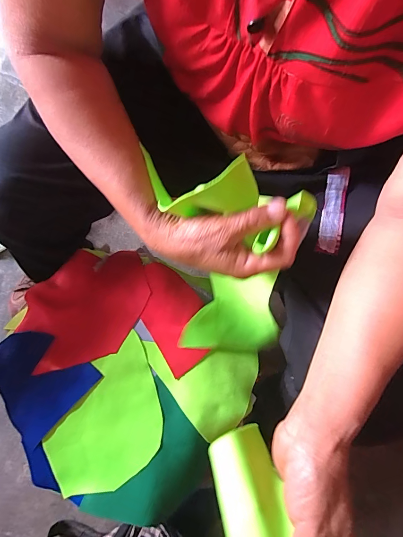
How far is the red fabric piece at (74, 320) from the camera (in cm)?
43.3
